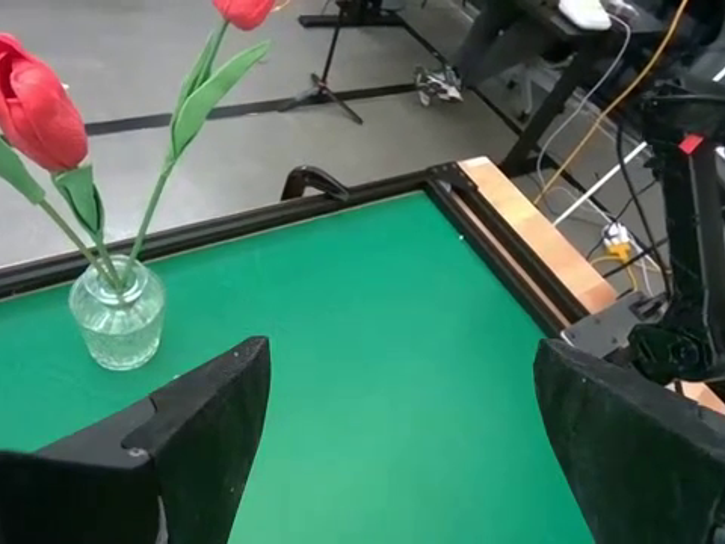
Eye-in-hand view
Depth of the stand near <701, 242> from the viewer? Answer: 0.49 m.
From where this photo was taken, how far away is point <523, 306>? Answer: 0.64 m.
How far away does point <145, 472> sit from the point where this was shot? Answer: 0.06 m.
Is point <357, 56> further away from the camera than point <135, 41>? Yes or no? Answer: Yes.
What depth does the camera see point <358, 121> at? Answer: 2.28 m.
How far is point <683, 133> from where the picture was taken? Answer: 0.51 m.
What's the depth of point <601, 91> in this frame? Answer: 2.33 m.
